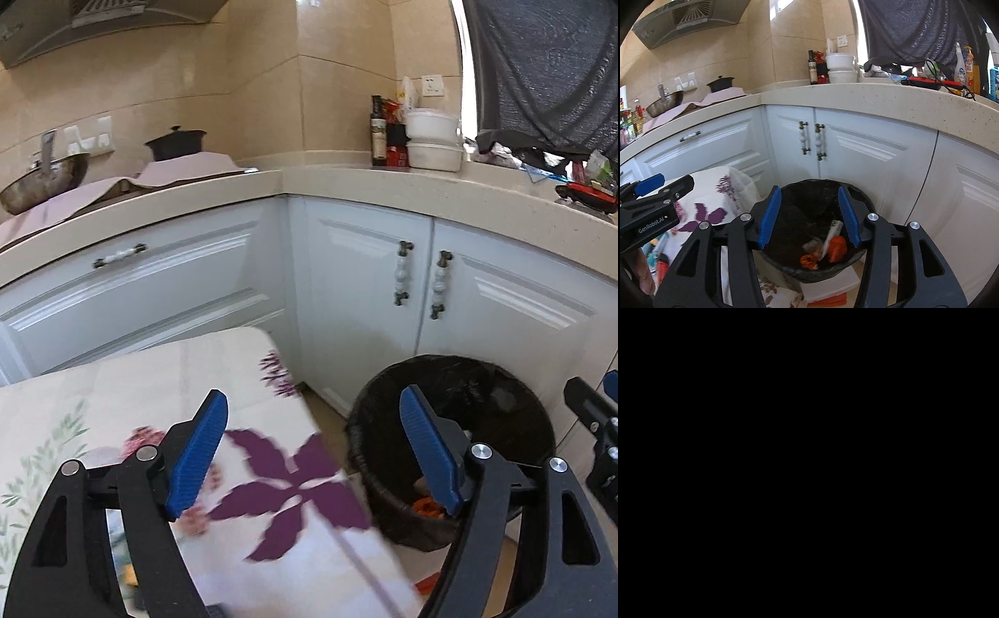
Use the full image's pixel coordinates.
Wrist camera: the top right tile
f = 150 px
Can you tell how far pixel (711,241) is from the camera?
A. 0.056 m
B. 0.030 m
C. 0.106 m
A

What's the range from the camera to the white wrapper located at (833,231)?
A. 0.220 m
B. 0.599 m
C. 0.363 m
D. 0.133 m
C

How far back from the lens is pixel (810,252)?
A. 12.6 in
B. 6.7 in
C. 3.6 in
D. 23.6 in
A

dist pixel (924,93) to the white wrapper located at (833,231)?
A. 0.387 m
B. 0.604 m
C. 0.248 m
A

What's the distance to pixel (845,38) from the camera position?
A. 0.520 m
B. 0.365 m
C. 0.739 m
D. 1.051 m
C

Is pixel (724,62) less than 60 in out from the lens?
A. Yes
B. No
A

